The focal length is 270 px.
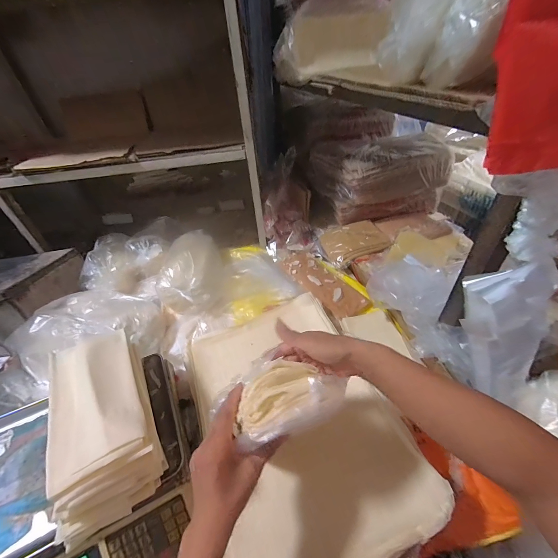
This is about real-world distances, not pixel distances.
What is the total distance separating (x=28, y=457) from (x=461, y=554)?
71.1 cm

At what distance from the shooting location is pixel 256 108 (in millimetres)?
1166

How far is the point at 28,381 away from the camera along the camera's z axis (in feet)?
2.066

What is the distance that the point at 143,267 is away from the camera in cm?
88.2

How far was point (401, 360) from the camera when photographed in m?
0.317

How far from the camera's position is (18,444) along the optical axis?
1.459 feet

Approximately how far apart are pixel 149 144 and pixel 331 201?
727 mm

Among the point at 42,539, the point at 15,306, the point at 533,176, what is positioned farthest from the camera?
the point at 15,306

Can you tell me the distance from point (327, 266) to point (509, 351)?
0.552m

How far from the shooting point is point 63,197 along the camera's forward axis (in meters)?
1.124

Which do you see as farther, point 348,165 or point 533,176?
point 348,165

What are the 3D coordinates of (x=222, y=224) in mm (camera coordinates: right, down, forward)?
(-251, -242, 1190)

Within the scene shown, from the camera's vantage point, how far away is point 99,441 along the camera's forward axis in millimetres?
336

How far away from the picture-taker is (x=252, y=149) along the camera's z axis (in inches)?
29.52

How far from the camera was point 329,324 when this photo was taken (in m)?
0.639

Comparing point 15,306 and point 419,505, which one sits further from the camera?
point 15,306

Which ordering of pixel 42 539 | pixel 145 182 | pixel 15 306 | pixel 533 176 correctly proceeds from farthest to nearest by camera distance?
pixel 145 182
pixel 15 306
pixel 42 539
pixel 533 176

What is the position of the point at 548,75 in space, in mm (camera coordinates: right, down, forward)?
(214, -162, 212)

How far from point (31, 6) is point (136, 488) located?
1.252 meters

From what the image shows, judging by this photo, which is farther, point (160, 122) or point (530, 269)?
point (160, 122)

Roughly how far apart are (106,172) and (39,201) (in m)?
0.583

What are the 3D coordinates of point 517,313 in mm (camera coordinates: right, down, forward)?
(325, 47, 363)

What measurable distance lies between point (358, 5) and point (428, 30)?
1.336ft
